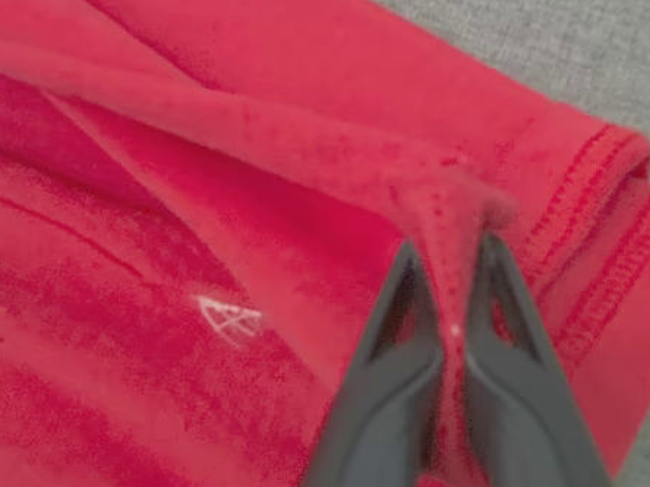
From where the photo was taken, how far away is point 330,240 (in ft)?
0.481

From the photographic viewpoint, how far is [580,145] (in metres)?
0.136

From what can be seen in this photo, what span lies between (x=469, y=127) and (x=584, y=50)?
36mm

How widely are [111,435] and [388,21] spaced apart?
0.111 meters

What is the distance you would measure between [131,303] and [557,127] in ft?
0.330

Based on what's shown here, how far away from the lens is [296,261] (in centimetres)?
14.6

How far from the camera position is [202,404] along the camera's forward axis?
16.0 cm

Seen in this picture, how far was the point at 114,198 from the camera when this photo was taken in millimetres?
173

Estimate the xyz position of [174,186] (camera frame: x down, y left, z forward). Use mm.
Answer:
(-13, 31, 159)

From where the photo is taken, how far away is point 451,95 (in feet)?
0.502

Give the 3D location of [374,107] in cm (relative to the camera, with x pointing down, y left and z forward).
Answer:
(-3.0, -1.1, 15.7)

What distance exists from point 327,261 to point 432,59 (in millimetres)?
52

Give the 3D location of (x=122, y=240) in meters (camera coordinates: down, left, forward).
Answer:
(-0.001, 0.045, 0.170)

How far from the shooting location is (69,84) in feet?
0.538

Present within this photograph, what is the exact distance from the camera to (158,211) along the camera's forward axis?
6.70 inches

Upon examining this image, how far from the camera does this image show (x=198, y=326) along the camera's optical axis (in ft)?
0.534

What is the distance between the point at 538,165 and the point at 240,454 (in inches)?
3.39
